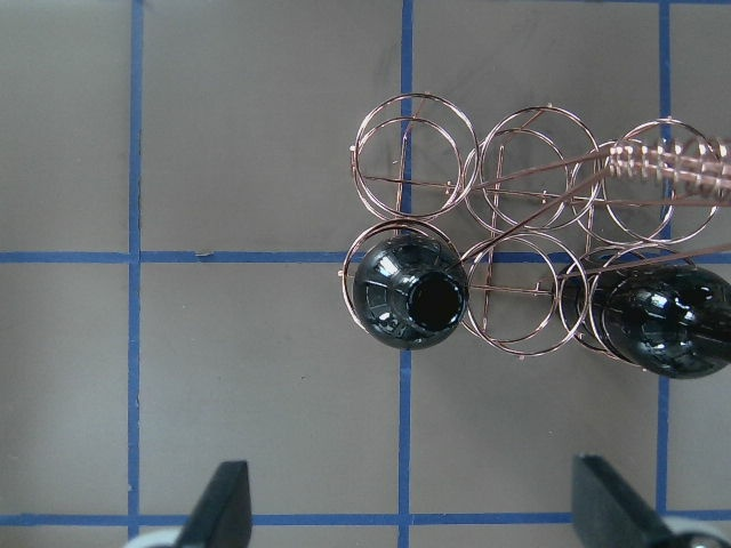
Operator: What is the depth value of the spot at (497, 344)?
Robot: 41 centimeters
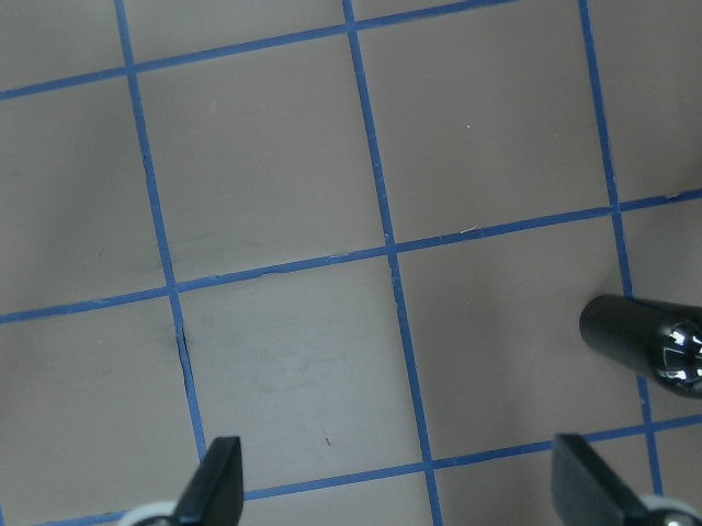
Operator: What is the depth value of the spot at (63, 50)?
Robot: 54 centimeters
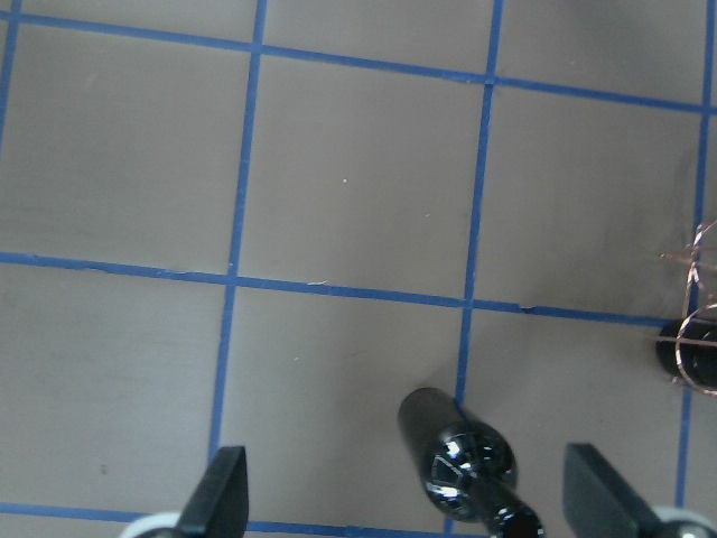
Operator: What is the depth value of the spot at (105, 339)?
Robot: 53 centimeters
